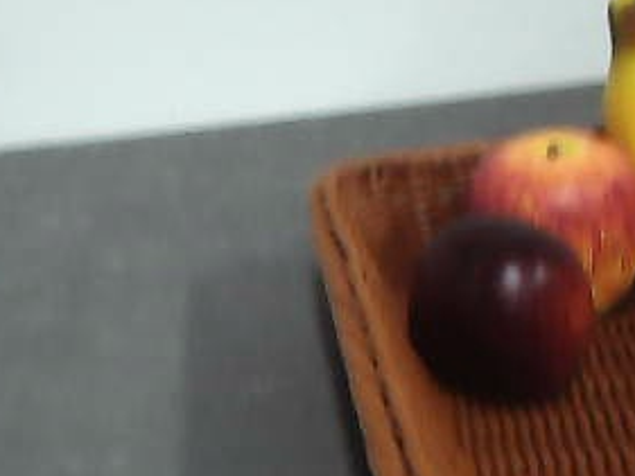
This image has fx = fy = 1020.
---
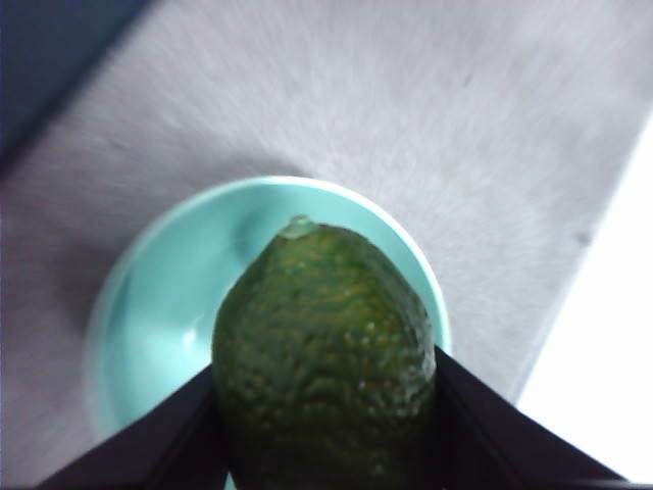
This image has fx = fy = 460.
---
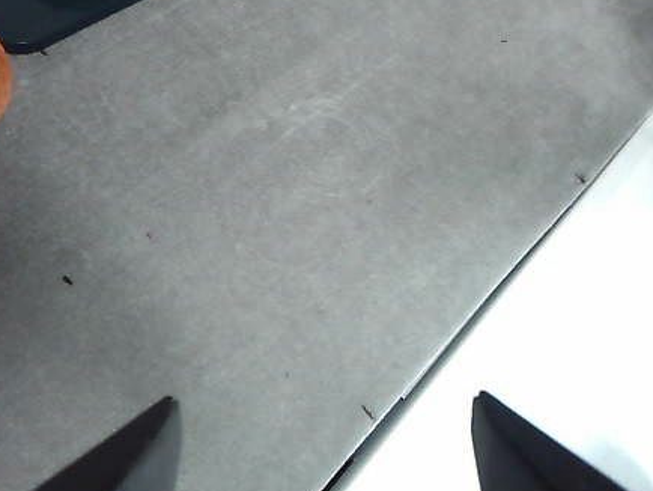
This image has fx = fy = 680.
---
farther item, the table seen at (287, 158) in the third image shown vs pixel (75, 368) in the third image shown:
the table seen at (287, 158) in the third image shown
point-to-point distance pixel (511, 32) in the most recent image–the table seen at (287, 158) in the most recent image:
20 centimetres
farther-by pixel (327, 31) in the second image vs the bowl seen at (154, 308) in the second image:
5 centimetres
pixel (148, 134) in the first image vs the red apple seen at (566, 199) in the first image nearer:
the red apple seen at (566, 199) in the first image
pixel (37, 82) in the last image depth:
34 centimetres
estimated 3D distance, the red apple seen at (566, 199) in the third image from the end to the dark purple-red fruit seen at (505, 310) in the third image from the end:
7 centimetres
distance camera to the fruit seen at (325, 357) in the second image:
9 centimetres
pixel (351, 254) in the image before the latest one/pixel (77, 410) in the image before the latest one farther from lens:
pixel (77, 410) in the image before the latest one
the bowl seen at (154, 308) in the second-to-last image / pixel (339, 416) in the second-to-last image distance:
13 centimetres
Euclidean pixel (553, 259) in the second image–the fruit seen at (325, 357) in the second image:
20 centimetres
